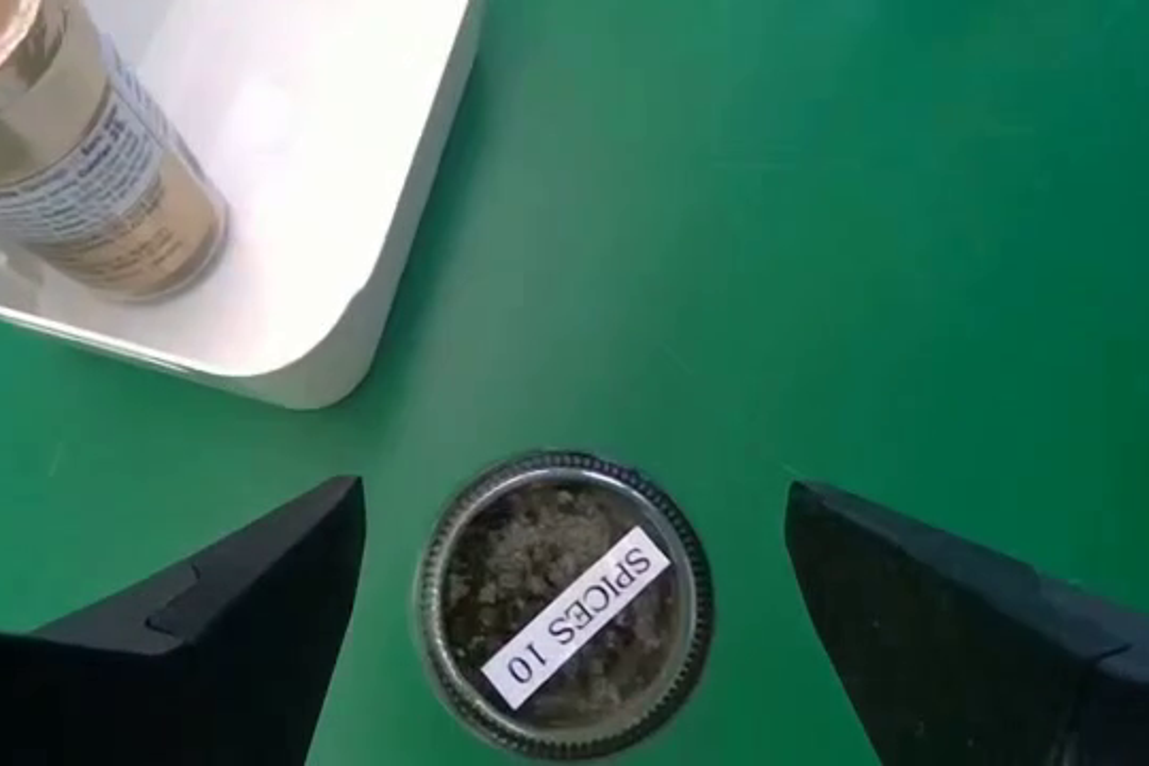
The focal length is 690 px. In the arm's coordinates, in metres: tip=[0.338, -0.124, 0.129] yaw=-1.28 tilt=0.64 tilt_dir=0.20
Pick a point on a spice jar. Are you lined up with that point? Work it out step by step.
Spice jar: at (567, 607)
Going straight down, the gripper lands at: (540, 524)
Offset right in the image ≈ 0.005 m
Offset up in the image ≈ -0.015 m
Image right, in the arm's axes = (cos(yaw), sin(yaw)) = (cos(-1.28), sin(-1.28)) = (0.287, -0.958)
Image up, in the arm's axes = (-sin(yaw), cos(yaw)) = (0.958, 0.287)
Move = offset right · image right + offset up · image up = 0.005 · (0.287, -0.958) + (-0.015) · (0.958, 0.287) = (-0.013, -0.009) m
New position = tip + move = (0.338, -0.124) + (-0.013, -0.009) = (0.325, -0.133) m
Distance to move = √((-0.013)² + (-0.009)²) = 0.016 m
Lined up (within 0.02 m)? 0.016 < 0.02, so yes
